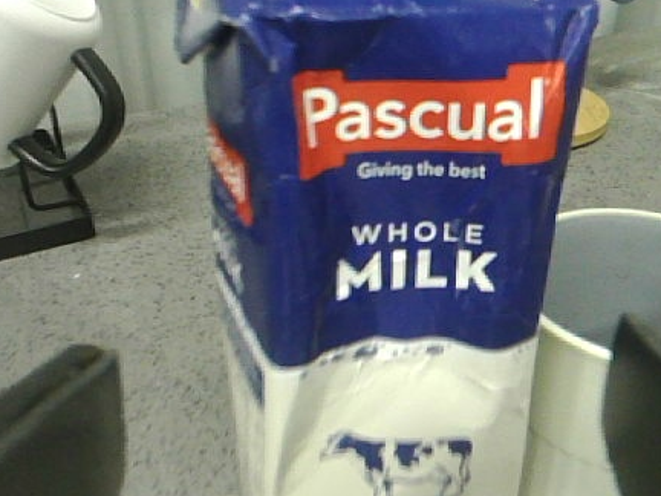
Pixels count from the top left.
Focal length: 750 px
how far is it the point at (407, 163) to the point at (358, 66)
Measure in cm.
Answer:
2.3 cm
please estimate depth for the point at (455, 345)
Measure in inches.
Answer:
6.9 in
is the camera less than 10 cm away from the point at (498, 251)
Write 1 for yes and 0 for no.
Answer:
0
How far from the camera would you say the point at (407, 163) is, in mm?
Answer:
148 mm
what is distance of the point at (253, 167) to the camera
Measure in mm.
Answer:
150 mm
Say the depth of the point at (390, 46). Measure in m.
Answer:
0.133 m
